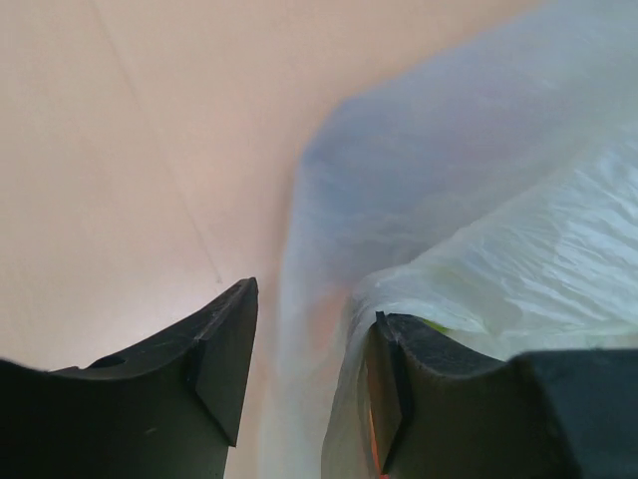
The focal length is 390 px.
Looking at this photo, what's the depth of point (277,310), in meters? 0.31 m
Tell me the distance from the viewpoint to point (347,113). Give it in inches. 13 in
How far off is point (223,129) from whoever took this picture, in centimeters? 32 cm
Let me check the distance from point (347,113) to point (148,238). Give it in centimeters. 19 cm
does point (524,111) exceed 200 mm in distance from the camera yes
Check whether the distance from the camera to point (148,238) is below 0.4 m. yes
